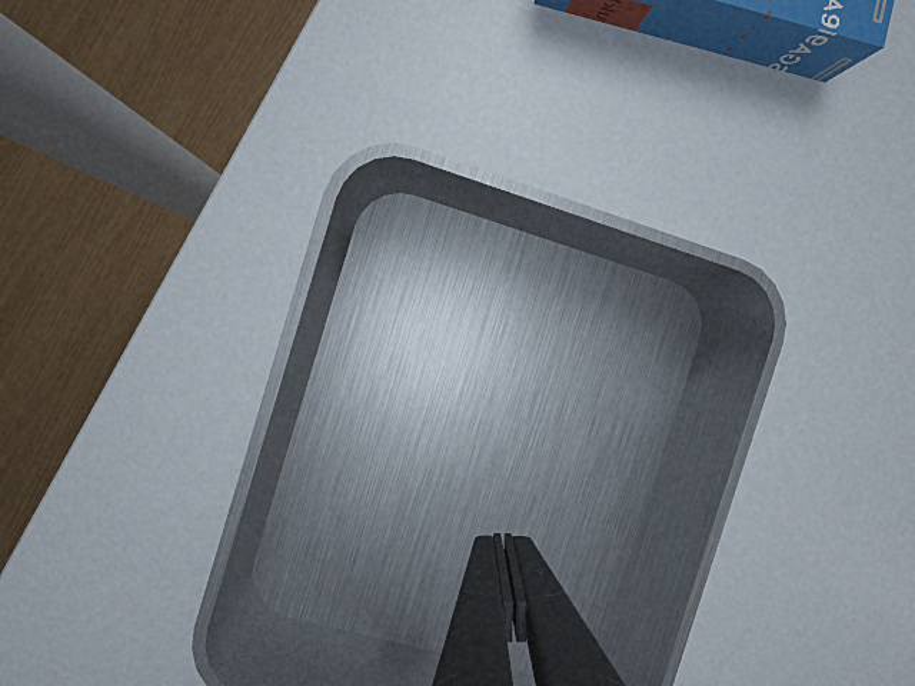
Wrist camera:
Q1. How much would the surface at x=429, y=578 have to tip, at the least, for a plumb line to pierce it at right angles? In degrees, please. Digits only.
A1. 0

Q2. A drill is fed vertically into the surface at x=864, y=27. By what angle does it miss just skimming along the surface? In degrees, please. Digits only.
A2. 90

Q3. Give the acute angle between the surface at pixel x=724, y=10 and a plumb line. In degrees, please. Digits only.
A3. 2

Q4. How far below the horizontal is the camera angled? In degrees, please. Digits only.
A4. 85

